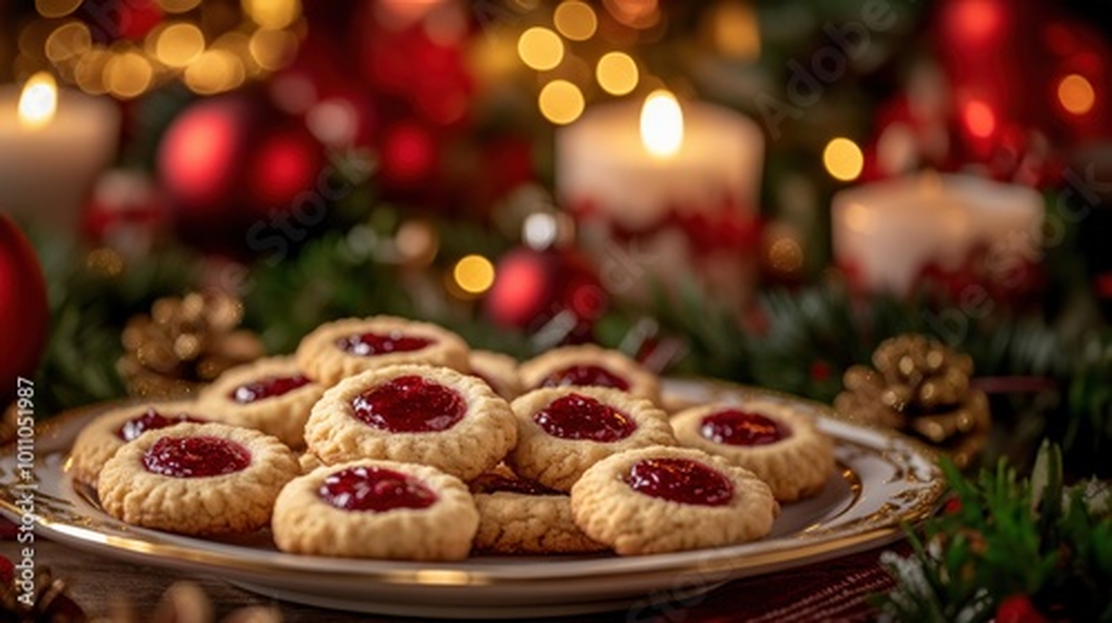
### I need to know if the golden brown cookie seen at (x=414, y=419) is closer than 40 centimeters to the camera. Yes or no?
No.

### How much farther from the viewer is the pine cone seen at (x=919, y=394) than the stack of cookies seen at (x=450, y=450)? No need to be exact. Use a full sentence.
The depth of the pine cone seen at (x=919, y=394) minus the depth of the stack of cookies seen at (x=450, y=450) comes out to 12 centimeters.

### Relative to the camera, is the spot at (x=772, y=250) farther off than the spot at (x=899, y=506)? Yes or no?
Yes.

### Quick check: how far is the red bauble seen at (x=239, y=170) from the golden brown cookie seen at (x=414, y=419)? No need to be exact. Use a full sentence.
A string stretched from the red bauble seen at (x=239, y=170) to the golden brown cookie seen at (x=414, y=419) would measure 31 centimeters.

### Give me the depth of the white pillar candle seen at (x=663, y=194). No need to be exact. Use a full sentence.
The scene depth at the white pillar candle seen at (x=663, y=194) is 97 centimeters.

